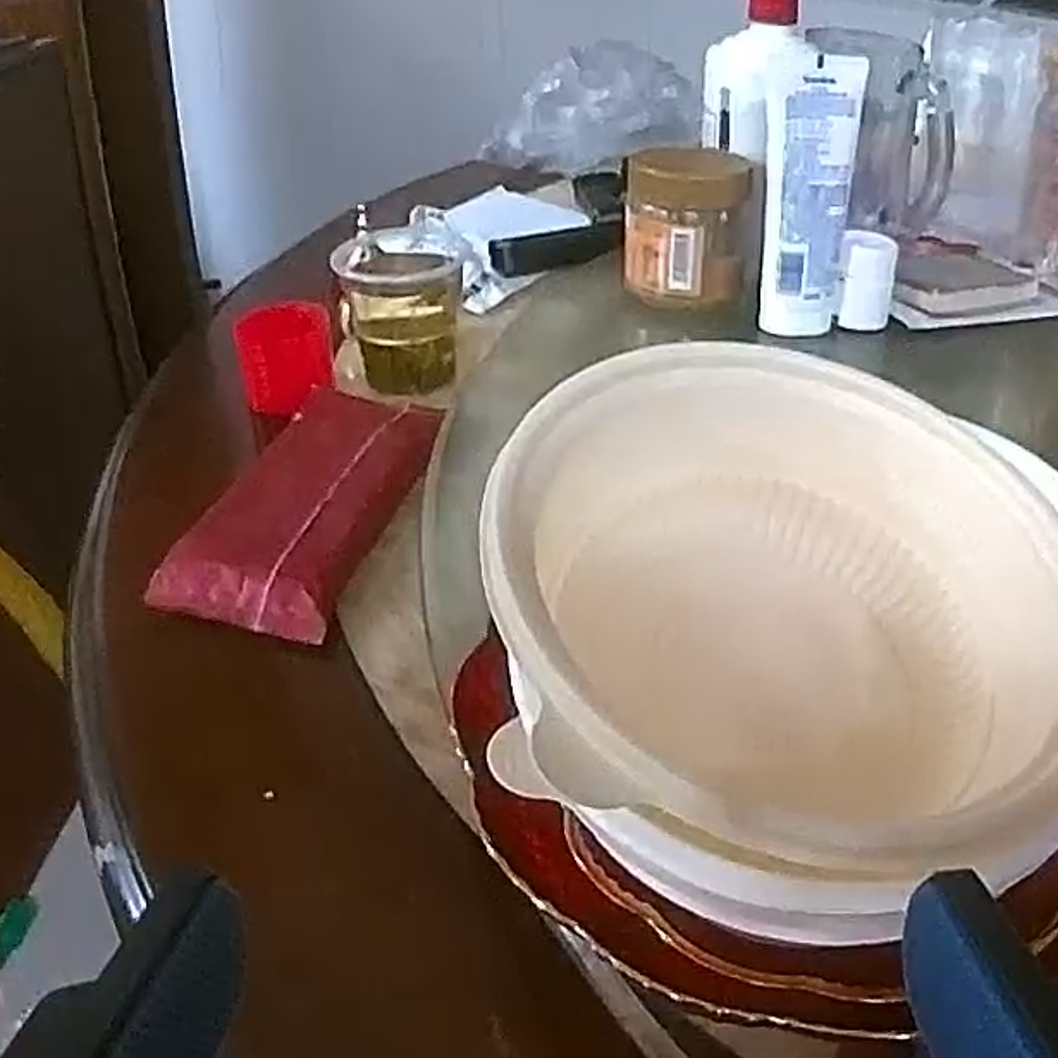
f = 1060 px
Operator: Give your best guess for how wide the jar at 685,198 is. (in inches) Digits only.
Robot: 2.7
Operator: What distance is the red cup at 284,346 from the camera at? (in inches) Digits only.
Robot: 20.7
Operator: From this vantage point, how far off is the jar at 685,198? (in inches) Digits only.
Robot: 20.8
